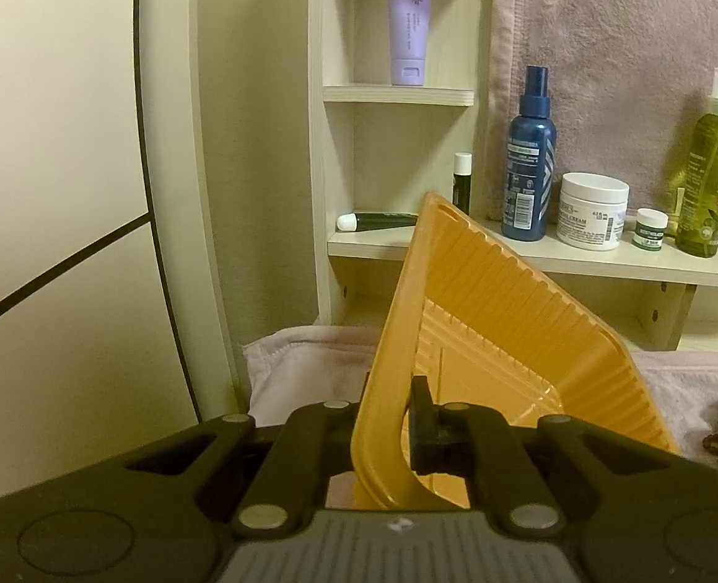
Seen from the camera, the surface at (354, 368) lies at a depth of 0.393m.
In this photo, of the surface at (456, 537) and the surface at (532, 353), the one closer to the camera is the surface at (456, 537).
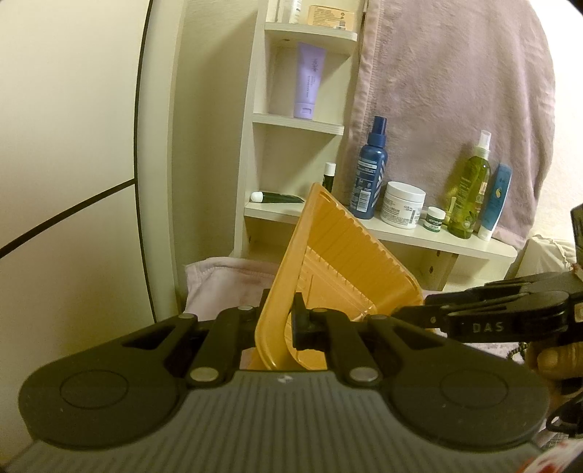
Seen from the camera, the surface at (284, 149) lies at a depth of 0.434m.
In this photo, of the surface at (222, 149) and the surface at (434, 105), the one closer to the camera is the surface at (434, 105).
